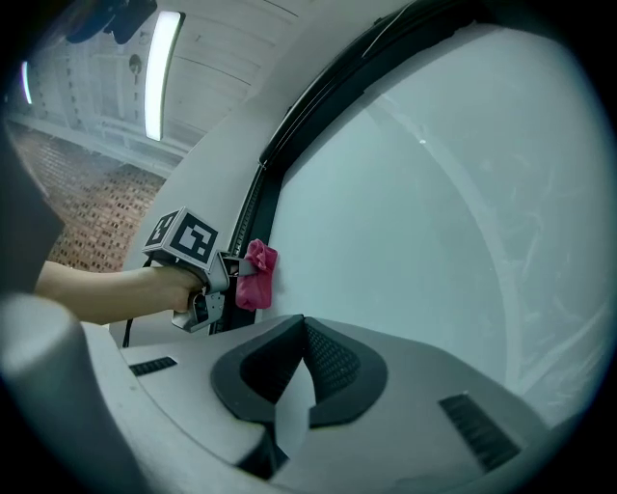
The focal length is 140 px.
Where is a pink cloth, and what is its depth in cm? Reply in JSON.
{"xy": [254, 290], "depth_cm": 26.3}
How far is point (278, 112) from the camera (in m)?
0.84
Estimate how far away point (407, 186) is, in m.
0.13
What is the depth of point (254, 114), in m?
0.68
